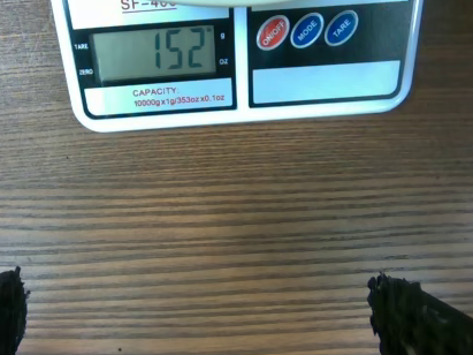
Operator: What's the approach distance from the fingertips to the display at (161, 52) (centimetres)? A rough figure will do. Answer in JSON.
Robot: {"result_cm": 9}
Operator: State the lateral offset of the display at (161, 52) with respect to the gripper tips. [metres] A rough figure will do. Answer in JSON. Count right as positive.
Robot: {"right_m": -0.02}
